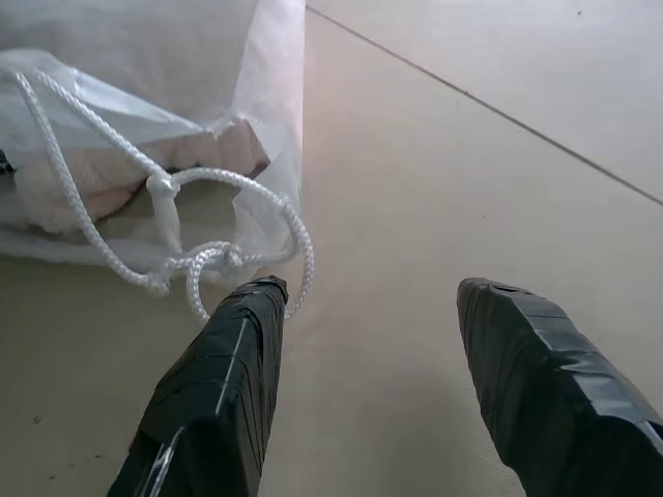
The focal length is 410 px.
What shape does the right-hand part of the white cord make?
It curves around into a rounded loop.
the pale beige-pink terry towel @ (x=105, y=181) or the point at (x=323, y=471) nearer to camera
the point at (x=323, y=471)
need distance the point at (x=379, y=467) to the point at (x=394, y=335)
approx. 1.3 in
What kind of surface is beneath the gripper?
It is a smooth, pale beige surface with a thin dark line running across it.
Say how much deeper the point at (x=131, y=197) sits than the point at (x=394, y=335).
approx. 1.0 in
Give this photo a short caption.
Gripper reaching toward a white drawstring bag
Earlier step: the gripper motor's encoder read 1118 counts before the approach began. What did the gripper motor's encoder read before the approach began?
It read 1118 counts.
